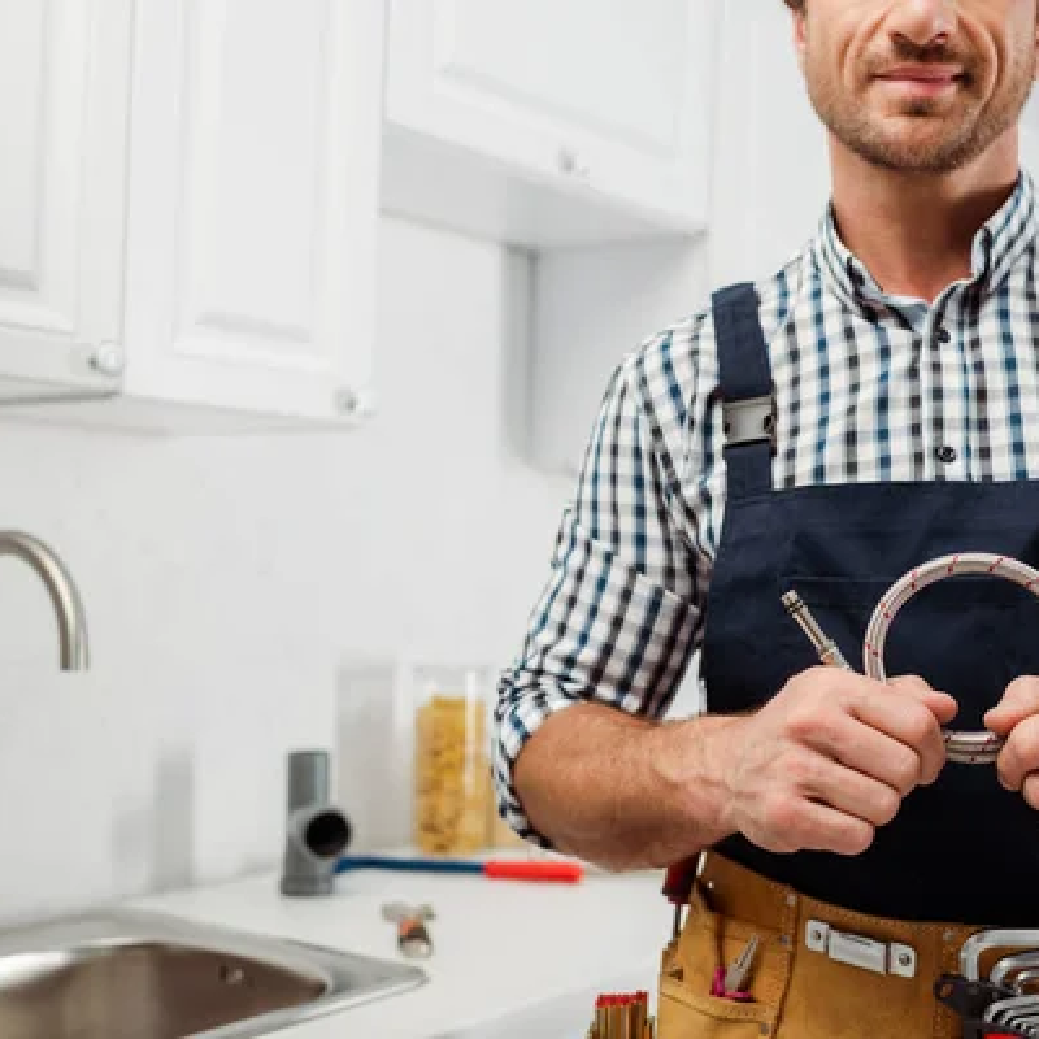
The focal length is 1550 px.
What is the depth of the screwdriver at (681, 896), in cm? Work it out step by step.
Edges: (697, 853), (671, 937)
Real span across the line of sight: about 6.8 cm
Span in pixels = sqrt((697 - 671)^2 + (937 - 853)^2) = 88 px
Distance from the camera = focal length * real span / span in pixels = 1550 * 6.8 / 88 = 119.8 cm
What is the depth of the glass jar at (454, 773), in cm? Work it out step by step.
Edges: (454, 668), (454, 855)
Real span across the line of sight: about 26.9 cm
Span in pixels = 855 - 668 = 187 px
Distance from the camera = focal length * real span / span in pixels = 1550 * 26.9 / 187 = 223.0 cm
